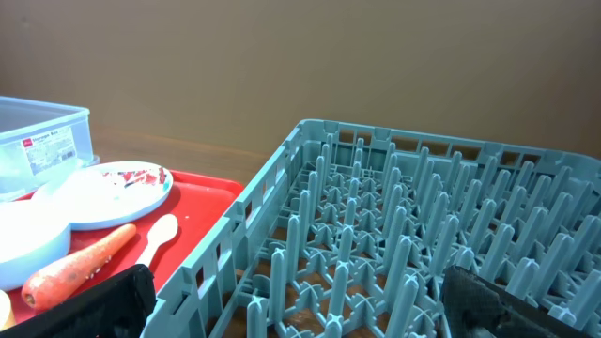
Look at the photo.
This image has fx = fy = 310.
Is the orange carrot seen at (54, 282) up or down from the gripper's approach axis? It's down.
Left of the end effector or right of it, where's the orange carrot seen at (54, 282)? From what I can see, left.
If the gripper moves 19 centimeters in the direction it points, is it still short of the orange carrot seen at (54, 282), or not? no
